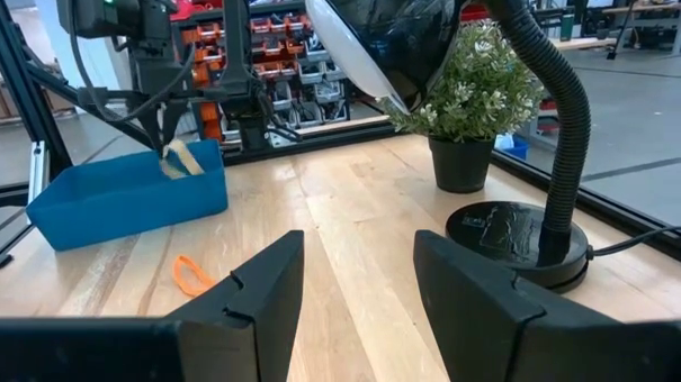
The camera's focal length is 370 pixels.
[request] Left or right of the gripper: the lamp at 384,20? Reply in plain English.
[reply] To center on the lamp at 384,20, the arm must translate right.
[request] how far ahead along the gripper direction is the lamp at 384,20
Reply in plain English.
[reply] The fingertips would come level with the lamp at 384,20 after a forward move of 149 mm.
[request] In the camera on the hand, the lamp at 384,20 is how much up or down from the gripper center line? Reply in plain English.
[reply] For the arm to point straight at the lamp at 384,20, its up/down shift in the gripper's own frame is 70 mm up.
